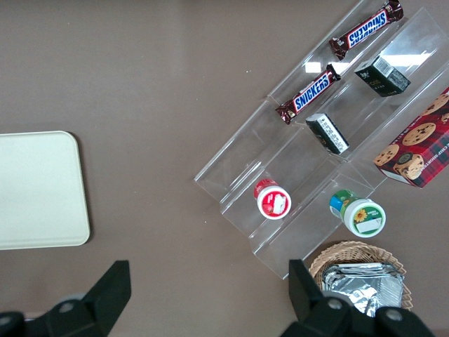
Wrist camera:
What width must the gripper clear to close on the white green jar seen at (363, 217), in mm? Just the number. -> 49
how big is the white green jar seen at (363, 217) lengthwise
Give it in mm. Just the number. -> 82
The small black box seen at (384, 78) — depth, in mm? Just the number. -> 439
